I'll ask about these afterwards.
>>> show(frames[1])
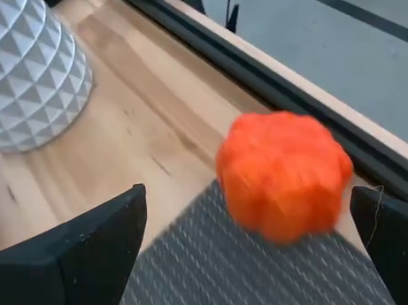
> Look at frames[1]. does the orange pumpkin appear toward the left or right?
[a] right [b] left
a
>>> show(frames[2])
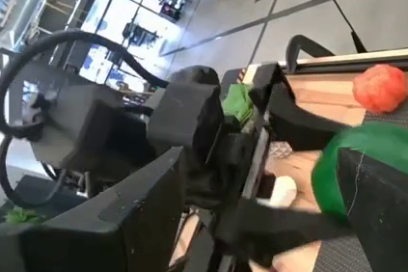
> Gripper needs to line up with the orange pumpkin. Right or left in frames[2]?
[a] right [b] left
a
